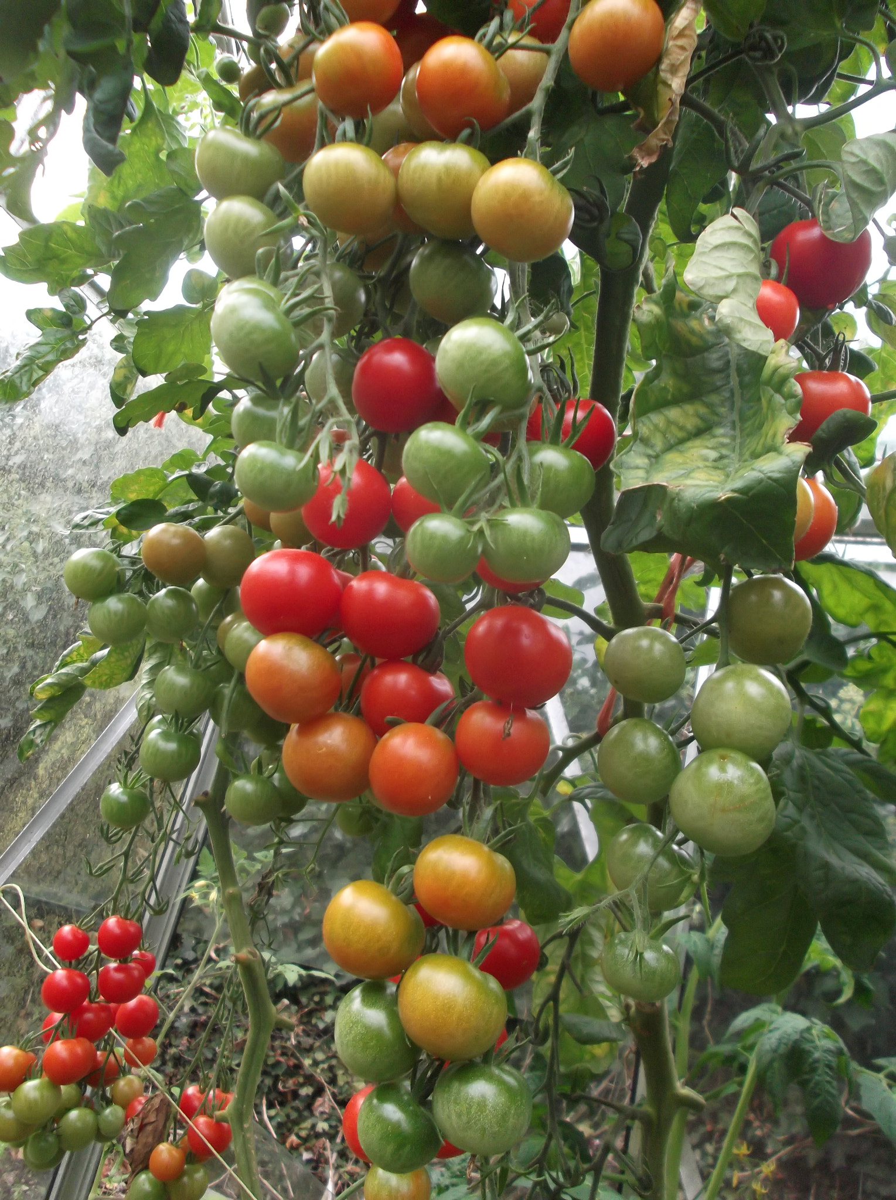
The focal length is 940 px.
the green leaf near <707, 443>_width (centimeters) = 8
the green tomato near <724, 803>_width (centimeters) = 5
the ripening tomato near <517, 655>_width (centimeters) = 5
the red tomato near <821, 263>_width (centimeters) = 5
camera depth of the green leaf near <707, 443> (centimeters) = 39
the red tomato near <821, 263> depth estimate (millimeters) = 475
